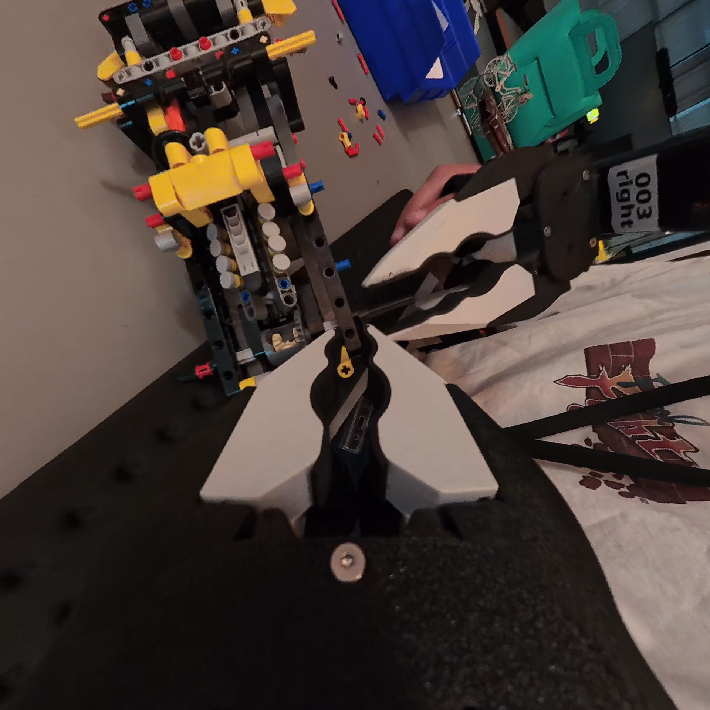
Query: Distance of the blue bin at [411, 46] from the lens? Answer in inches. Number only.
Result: 15.0
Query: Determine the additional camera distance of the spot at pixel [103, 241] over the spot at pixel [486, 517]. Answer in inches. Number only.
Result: 4.1
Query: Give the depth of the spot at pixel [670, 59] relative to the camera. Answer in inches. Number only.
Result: 172.5
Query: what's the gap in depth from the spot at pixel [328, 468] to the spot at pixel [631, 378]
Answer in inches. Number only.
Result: 6.4
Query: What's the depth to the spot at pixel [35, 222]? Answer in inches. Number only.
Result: 5.8
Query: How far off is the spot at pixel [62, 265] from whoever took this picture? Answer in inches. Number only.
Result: 5.9
